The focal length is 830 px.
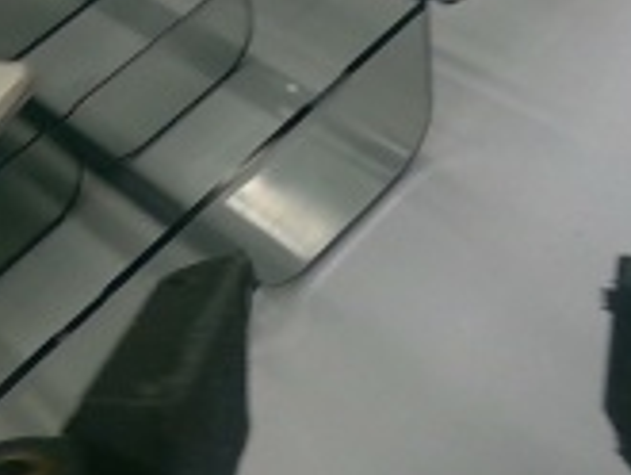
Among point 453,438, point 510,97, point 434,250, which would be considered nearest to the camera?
point 453,438

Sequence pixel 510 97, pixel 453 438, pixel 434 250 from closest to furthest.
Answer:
pixel 453 438 → pixel 434 250 → pixel 510 97

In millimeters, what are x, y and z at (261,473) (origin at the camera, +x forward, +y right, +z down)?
(166, -10, 47)

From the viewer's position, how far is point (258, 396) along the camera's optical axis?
0.176 meters

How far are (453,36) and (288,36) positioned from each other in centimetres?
4.5

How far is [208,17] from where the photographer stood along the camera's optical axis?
21.4cm

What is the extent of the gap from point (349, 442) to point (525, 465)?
0.035m

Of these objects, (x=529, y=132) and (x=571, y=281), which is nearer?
(x=571, y=281)

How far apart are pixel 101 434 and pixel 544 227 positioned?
5.40 inches

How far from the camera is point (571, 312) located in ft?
0.567

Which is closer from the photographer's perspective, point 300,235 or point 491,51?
point 300,235

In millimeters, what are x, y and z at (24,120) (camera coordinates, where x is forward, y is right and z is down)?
(230, -78, -31)

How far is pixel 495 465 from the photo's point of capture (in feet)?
0.519

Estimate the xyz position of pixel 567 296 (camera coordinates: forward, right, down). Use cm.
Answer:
(17.5, 5.4, 1.3)

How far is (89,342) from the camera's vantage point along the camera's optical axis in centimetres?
13.6

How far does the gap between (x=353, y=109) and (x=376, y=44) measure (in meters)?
0.014

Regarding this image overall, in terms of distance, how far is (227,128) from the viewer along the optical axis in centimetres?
22.0

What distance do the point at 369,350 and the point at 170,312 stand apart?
0.096 metres

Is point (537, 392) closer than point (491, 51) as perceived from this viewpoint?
Yes

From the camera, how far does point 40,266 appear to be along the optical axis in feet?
0.675

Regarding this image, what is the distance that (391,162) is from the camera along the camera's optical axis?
0.650 ft

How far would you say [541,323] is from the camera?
0.567 feet
